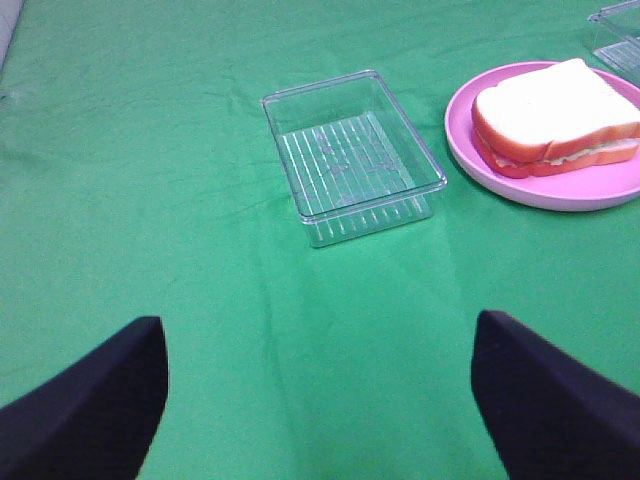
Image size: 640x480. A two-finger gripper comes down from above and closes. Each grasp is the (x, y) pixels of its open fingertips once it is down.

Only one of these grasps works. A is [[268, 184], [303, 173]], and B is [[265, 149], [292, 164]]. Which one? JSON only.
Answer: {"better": "A", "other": "slips"}

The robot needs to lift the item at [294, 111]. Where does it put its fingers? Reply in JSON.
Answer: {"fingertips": [[378, 147], [426, 131]]}

